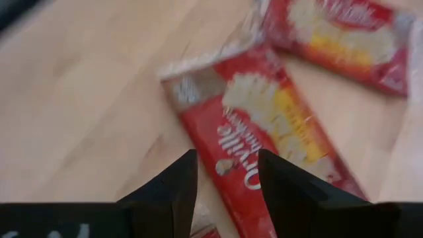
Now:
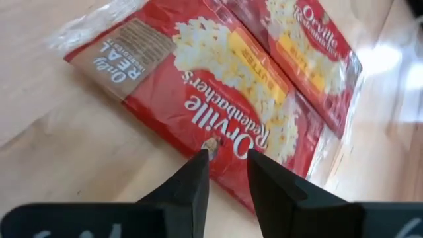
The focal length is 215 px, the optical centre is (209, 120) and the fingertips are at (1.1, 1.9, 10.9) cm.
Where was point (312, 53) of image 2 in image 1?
[346, 36]
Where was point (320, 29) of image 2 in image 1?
[346, 10]
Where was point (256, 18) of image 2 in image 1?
[284, 35]
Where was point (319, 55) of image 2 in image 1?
[355, 34]
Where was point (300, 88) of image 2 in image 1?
[343, 73]
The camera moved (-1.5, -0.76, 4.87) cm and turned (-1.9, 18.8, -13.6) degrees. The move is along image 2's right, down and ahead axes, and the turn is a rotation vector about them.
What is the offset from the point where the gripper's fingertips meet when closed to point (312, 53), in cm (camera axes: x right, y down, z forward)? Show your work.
Same point in image 1: (346, 36)
Lens distortion: small
Without the rotation = (346, 36) rotated by (1.9, -18.8, 13.6) degrees = (277, 63)
Disparity in x = 277 - 312 = -35 px
Pixels from centre = 277 - 209 = 68 px
Depth = (focal length * move right - pixels from centre * move ahead) / disparity = (215 * (-1.5) - 68 * 4.87) / (-35) = (-322.5 - 331.16) / (-35) = -653.66 / (-35) = 18.7 cm
Right of the camera = (x - centre x) * depth / focal length = (312 - 209) * 18.7 / 215 = 9.0 cm
Down from the camera = (y - centre y) * depth / focal length = (53 - 120) * 18.7 / 215 = -5.8 cm
Offset = (right, down, depth) - fingertips = (9.0, -5.8, 18.7) - (1.1, 1.9, 10.9) = (7.9, -7.7, 7.8) cm
Would closing now pinch that exact spot? no
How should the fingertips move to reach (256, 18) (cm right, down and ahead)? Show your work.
Same point in image 1: (284, 35)
Lens distortion: small
Without the rotation = (284, 35) rotated by (1.9, -18.8, 13.6) degrees = (229, 44)
Disparity in x = 229 - 256 = -27 px
Pixels from centre = 229 - 209 = 20 px
Depth = (focal length * move right - pixels from centre * move ahead) / disparity = (215 * (-1.5) - 20 * 4.87) / (-27) = (-322.5 - 97.4) / (-27) = -419.9 / (-27) = 15.6 cm
Right of the camera = (x - centre x) * depth / focal length = (256 - 209) * 15.6 / 215 = 3.4 cm
Down from the camera = (y - centre y) * depth / focal length = (18 - 120) * 15.6 / 215 = -7.4 cm
Offset = (right, down, depth) - fingertips = (3.4, -7.4, 15.6) - (1.1, 1.9, 10.9) = (2.3, -9.3, 4.7) cm
Would closing now pinch that exact spot? no
